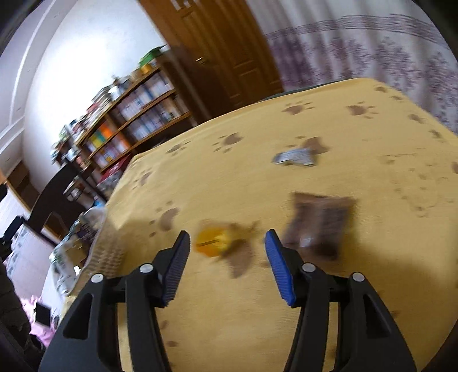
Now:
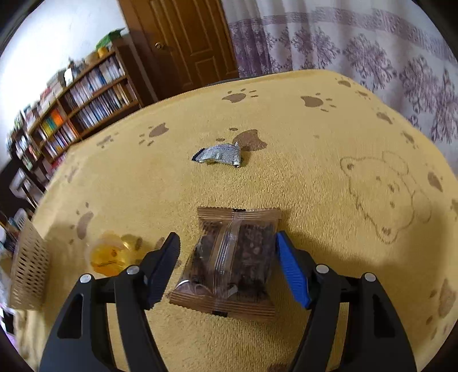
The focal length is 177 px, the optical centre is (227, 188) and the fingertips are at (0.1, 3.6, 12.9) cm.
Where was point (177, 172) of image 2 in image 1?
[259, 172]
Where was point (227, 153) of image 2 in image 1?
[301, 156]
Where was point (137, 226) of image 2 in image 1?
[231, 214]
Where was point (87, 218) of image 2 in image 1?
[171, 213]
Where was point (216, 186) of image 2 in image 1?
[297, 180]
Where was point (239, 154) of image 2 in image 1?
[311, 156]
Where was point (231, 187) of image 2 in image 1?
[308, 180]
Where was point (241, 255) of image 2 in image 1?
[325, 226]
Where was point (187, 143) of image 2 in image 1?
[262, 149]
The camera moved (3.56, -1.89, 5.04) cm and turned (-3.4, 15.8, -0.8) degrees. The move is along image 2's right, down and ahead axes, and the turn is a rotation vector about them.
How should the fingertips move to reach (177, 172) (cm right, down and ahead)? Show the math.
In image 1: (259, 172)
Lens distortion: too large to triangulate
Depth ~ 19.3 cm
Right of the camera ~ -5.6 cm
Down from the camera ~ -1.8 cm
From the fingertips = (right, down, depth) - fingertips = (-5.6, -1.8, 19.3) - (0.1, 3.6, 12.9) = (-5.7, -5.4, 6.4) cm
If I closed now, would that point be between the fingertips? no
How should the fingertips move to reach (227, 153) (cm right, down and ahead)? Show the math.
In image 1: (301, 156)
Lens distortion: too large to triangulate
Depth ~ 17.4 cm
Right of the camera = (x - centre x) * depth / focal length = (227 - 227) * 17.4 / 177 = 0.0 cm
Down from the camera = (y - centre y) * depth / focal length = (153 - 188) * 17.4 / 177 = -3.4 cm
From the fingertips = (right, down, depth) - fingertips = (0.0, -3.4, 17.4) - (0.1, 3.6, 12.9) = (-0.1, -7.0, 4.5) cm
If I closed now, would that point be between the fingertips? no
